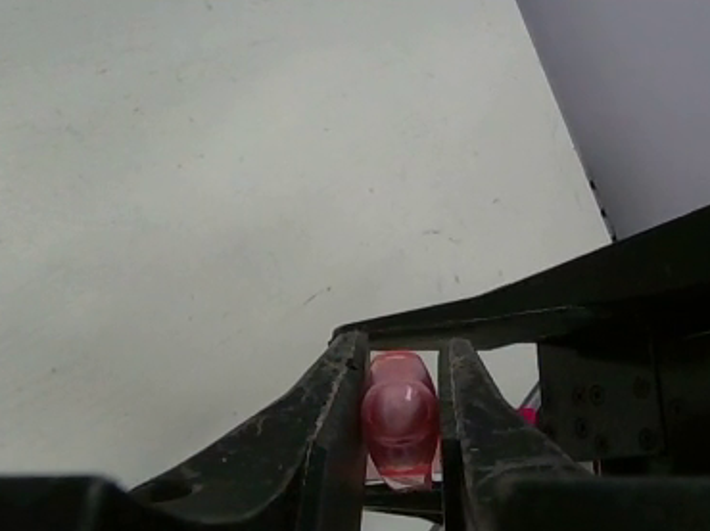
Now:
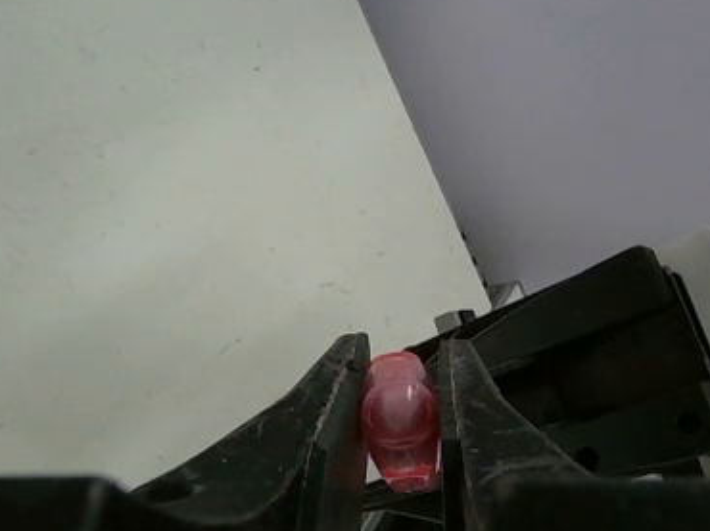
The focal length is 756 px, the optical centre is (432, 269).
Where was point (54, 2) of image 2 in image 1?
out of view
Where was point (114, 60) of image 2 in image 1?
out of view
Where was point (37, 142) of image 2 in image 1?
[108, 61]
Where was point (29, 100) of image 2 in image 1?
[101, 14]
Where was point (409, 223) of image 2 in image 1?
[530, 167]
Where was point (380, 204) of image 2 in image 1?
[498, 144]
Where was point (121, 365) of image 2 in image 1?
[194, 309]
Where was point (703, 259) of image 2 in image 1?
moved
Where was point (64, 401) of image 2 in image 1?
[128, 346]
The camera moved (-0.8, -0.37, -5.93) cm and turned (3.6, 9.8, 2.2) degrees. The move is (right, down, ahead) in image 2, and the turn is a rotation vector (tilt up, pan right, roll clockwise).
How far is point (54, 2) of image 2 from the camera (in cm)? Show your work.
Match in image 1: out of view, so can't triangulate
Depth ≈ 39.8 cm
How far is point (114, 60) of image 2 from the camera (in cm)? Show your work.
Match in image 1: out of view, so can't triangulate
Depth ≈ 42.4 cm
